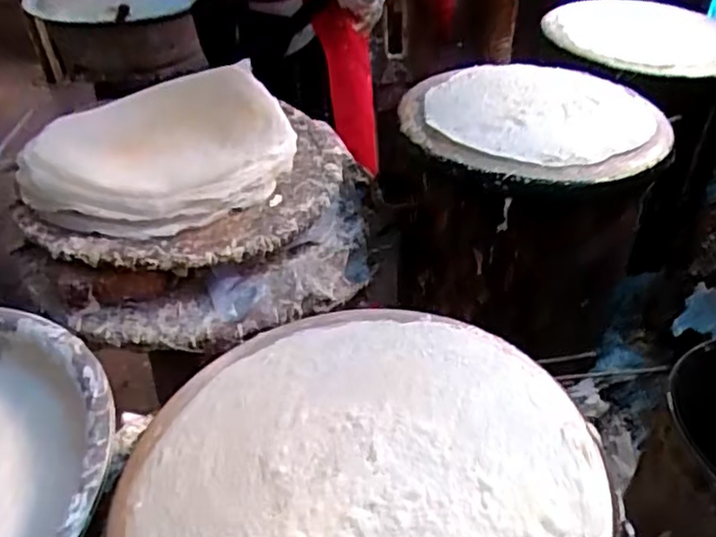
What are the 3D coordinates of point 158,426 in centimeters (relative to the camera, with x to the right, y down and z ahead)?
(-17.3, 13.7, 56.9)

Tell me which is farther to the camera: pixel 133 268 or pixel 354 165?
pixel 354 165

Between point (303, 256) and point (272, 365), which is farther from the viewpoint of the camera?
point (303, 256)

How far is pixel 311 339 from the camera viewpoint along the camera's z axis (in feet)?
2.04

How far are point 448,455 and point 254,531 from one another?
0.15 m

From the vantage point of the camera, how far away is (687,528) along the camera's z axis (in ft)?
2.13

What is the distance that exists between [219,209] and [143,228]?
9.6 cm

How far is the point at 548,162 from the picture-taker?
2.675 feet

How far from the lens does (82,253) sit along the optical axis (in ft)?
2.63

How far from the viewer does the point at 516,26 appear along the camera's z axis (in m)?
1.87

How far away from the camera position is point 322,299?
33.78 inches

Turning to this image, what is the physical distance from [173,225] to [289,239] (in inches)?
5.74

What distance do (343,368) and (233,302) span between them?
326 mm

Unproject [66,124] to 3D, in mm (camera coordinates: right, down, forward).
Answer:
(-445, -220, 1017)

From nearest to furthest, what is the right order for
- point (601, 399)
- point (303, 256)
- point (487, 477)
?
point (487, 477) < point (303, 256) < point (601, 399)

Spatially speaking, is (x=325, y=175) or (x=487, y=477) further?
(x=325, y=175)

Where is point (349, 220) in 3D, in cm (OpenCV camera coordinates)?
(-1.2, -6.9, 94.1)

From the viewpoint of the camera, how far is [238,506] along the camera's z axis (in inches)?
19.36

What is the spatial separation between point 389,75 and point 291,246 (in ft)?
4.94

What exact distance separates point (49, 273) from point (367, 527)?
25.81 inches

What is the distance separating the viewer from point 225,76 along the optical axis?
3.431 feet

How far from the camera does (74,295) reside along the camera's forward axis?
0.83 m

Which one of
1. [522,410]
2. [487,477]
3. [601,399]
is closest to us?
[487,477]
